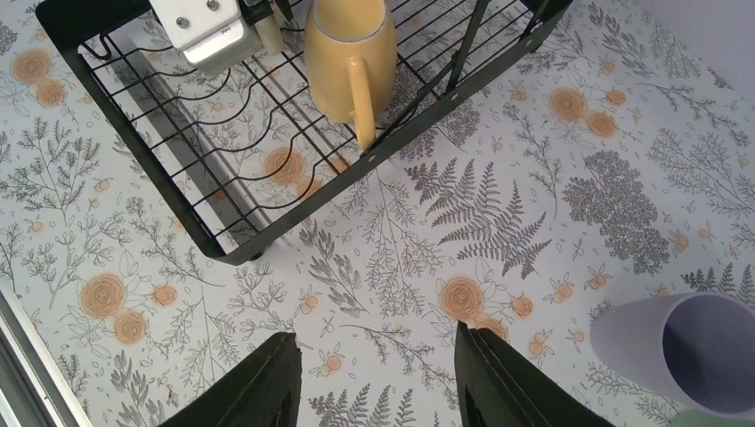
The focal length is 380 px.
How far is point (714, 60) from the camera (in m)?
0.415
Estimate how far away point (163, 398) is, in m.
0.328
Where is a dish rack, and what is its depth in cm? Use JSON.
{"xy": [247, 160], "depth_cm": 38.1}
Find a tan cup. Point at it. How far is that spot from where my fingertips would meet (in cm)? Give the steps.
Where the fingertips would meet: pixel (386, 352), depth ≈ 9.5 cm
Tan cup: pixel (350, 31), depth ≈ 27.1 cm
Ahead = object depth - fingertip depth = 27.1 - 9.5 = 17.6 cm
Right of the fingertips ≈ -2.3 cm
Down from the fingertips ≈ -16.6 cm
Total distance = sqrt(ahead^2 + right^2 + down^2) = sqrt(17.6^2 + (-2.3)^2 + (-16.6)^2) = 24.3 cm
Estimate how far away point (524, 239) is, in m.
0.371
